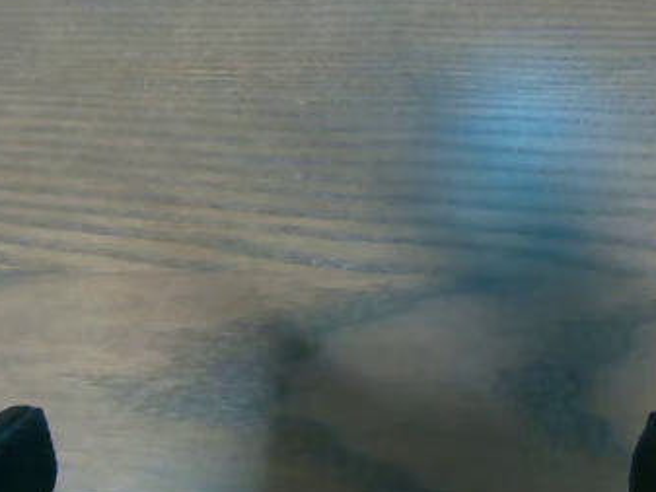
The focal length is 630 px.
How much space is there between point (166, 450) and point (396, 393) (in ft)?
0.22

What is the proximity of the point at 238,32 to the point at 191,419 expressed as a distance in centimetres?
14.5

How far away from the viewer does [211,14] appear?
247mm

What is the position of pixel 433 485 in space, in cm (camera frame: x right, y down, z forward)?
(2.8, 6.5, 17.3)

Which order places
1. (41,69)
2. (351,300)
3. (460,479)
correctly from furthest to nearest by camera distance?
(41,69) → (351,300) → (460,479)

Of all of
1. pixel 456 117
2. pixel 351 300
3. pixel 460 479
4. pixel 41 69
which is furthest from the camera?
pixel 41 69

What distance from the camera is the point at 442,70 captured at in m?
0.23

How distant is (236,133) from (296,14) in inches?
2.25

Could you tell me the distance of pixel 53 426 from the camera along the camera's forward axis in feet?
0.62

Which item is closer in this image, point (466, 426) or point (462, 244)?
point (466, 426)

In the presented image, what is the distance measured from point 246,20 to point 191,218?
86 millimetres

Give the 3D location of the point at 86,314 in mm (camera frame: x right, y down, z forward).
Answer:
(-77, 21, 203)

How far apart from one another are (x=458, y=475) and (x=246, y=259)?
0.09 metres

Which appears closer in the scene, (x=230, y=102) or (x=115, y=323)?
(x=115, y=323)

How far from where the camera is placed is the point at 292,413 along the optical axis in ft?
0.61

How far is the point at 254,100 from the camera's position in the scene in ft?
0.75

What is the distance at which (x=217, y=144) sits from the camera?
0.731 ft

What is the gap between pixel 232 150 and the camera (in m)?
0.22

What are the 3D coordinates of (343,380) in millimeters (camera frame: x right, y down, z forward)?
(5, 39, 187)

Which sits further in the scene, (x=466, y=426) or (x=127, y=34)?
(x=127, y=34)

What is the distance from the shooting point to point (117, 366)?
0.20 meters

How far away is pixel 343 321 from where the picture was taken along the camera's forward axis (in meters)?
0.19
